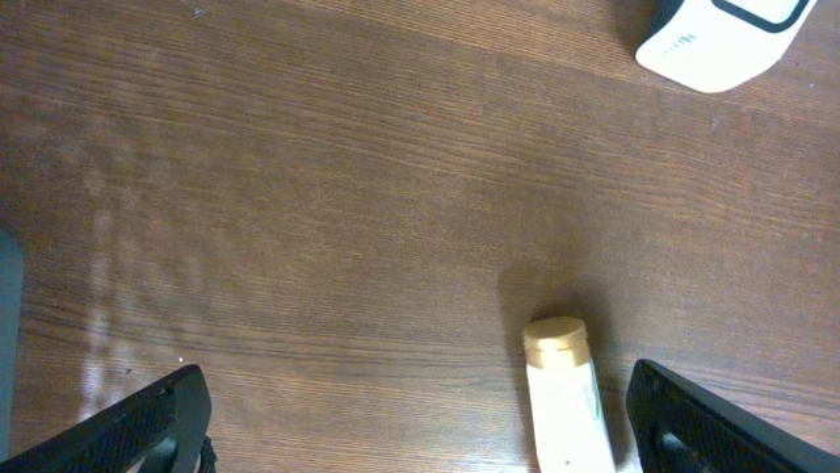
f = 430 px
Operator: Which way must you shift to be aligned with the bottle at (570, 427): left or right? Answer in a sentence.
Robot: For the bottle at (570, 427), it's right.
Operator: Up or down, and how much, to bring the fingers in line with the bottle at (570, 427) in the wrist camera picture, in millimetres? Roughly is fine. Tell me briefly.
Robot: Estimate: 225 mm down.
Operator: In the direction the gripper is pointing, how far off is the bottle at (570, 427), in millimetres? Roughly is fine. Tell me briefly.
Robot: Looks like 176 mm.
